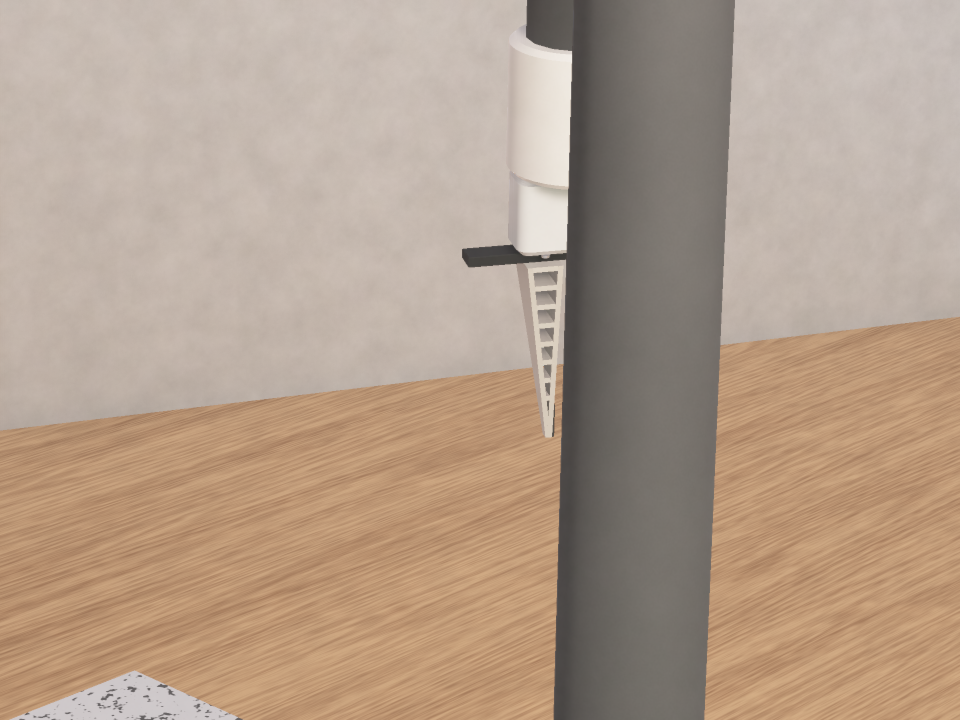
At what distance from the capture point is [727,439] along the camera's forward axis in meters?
3.91

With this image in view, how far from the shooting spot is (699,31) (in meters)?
0.84

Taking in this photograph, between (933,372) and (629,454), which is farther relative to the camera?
(933,372)

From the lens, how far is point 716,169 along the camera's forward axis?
0.86 m

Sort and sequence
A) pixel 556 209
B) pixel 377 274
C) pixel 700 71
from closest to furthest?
1. pixel 700 71
2. pixel 556 209
3. pixel 377 274

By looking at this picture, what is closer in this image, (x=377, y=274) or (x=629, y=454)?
(x=629, y=454)

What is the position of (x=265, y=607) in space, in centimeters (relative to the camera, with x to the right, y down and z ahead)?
(-27.0, 31.2, 327.1)

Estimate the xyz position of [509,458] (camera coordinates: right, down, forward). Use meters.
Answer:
(0.043, 0.144, 3.807)

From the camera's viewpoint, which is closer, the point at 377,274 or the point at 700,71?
the point at 700,71

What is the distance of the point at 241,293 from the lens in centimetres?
397.1

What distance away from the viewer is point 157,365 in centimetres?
395.0

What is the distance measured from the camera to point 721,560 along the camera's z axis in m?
3.45

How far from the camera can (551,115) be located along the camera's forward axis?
1347 millimetres

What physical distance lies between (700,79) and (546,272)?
57.5cm

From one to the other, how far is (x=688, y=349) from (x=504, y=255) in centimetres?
53.3

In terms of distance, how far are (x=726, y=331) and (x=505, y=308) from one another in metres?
0.42

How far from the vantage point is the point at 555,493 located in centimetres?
367.5

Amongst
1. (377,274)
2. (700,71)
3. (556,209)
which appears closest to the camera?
(700,71)

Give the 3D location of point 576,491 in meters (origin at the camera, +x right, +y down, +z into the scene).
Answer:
(0.033, 0.045, 0.889)

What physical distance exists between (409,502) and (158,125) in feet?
2.28

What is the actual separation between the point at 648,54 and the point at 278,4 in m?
3.07

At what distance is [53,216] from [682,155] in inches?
119.86

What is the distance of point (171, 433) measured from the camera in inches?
152.79
